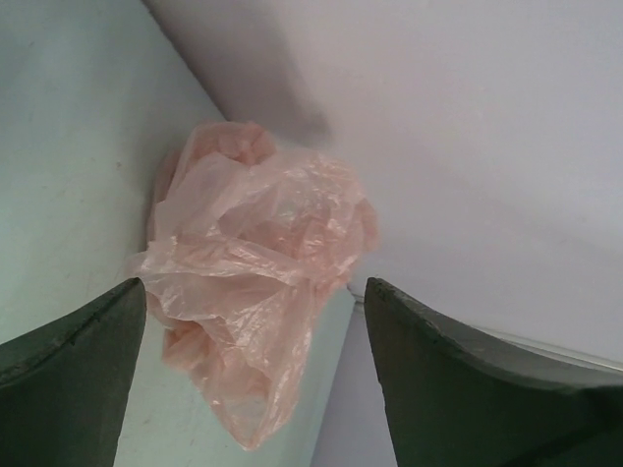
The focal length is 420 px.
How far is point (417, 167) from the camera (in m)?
0.28
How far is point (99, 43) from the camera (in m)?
0.17
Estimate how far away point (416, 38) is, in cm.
17.2
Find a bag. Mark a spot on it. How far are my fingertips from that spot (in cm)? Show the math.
Where the fingertips would meet: at (254, 287), depth ≈ 14.9 cm
Bag: at (263, 228), depth ≈ 19.6 cm
Forward = object depth − fingertip depth = 19.6 − 14.9 = 4.7 cm
Right of the fingertips ≈ 0.4 cm
Down from the fingertips ≈ -2.2 cm
Distance = √(forward² + right² + down²) = √(4.7² + 0.4² + (-2.2)²) = 5.2 cm
